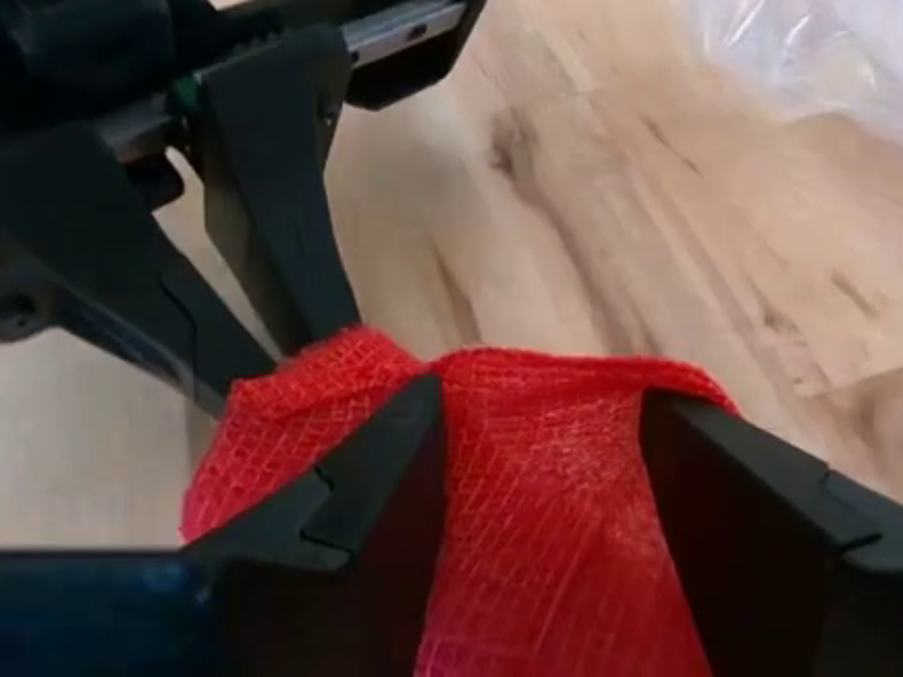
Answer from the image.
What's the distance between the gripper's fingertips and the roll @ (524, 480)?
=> Around 1.5 cm to the roll @ (524, 480).
